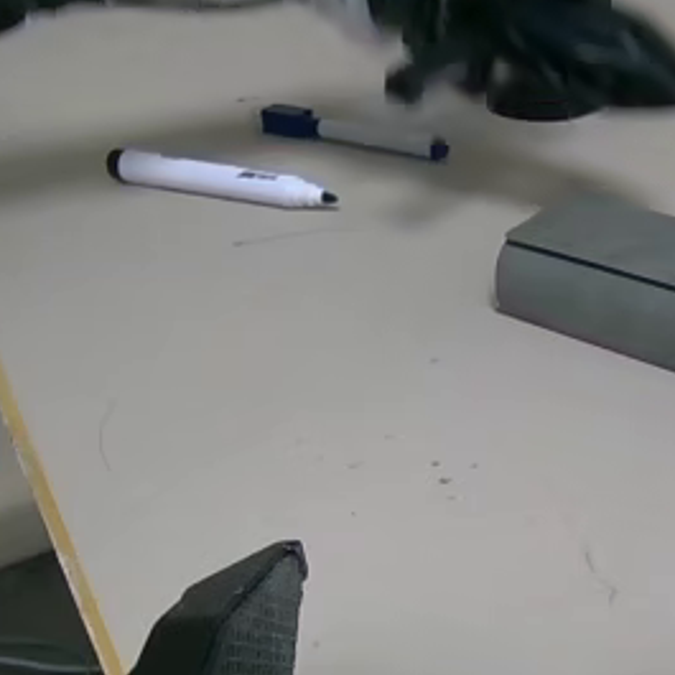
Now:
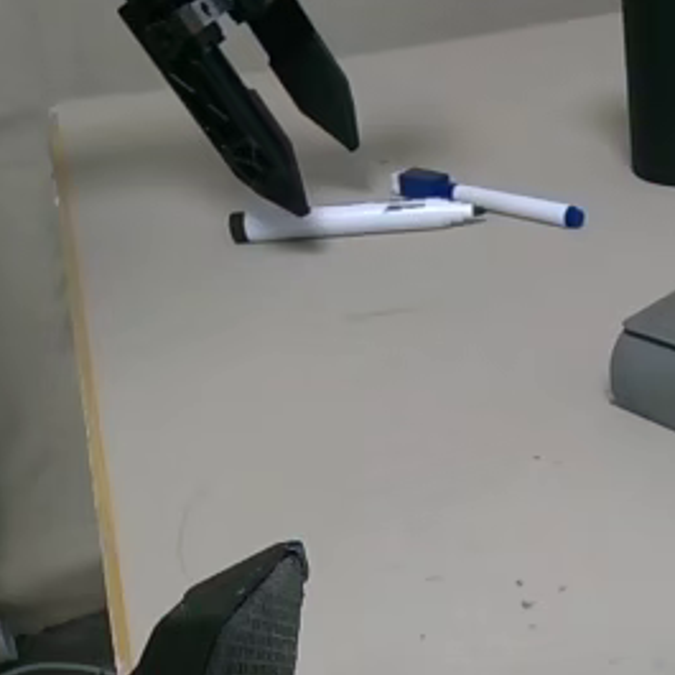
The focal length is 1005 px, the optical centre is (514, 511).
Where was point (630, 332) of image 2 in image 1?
[513, 242]
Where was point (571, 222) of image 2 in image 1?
[437, 155]
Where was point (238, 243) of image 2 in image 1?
[116, 181]
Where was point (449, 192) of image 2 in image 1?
[314, 127]
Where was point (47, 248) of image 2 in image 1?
out of view
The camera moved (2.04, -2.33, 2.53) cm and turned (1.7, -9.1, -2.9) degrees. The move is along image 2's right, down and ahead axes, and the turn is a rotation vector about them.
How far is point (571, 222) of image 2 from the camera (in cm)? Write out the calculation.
Match in image 1: (437, 155)
Lens distortion: small
Corrected for the turn = (437, 155) rotated by (-1.7, 9.1, 2.9) degrees = (614, 188)
Disparity in x = 614 - 571 = 43 px
Pixels from centre = 614 - 514 = 100 px
Depth = (focal length · move right - pixels from centre · move ahead) / disparity = (1005 · 2.04 - 100 · 2.53) / 43 = (2050.2 - 253) / 43 = 1797.2 / 43 = 41.8 cm
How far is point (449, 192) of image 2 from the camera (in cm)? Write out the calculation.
Match in image 1: (314, 127)
Lens distortion: small
Corrected for the turn = (314, 127) rotated by (-1.7, 9.1, 2.9) degrees = (496, 162)
Disparity in x = 496 - 449 = 47 px
Pixels from centre = 496 - 514 = -18 px
Depth = (focal length · move right - pixels from centre · move ahead) / disparity = (1005 · 2.04 - (-18) · 2.53) / 47 = (2050.2 - (-45.54)) / 47 = 2095.74 / 47 = 44.6 cm
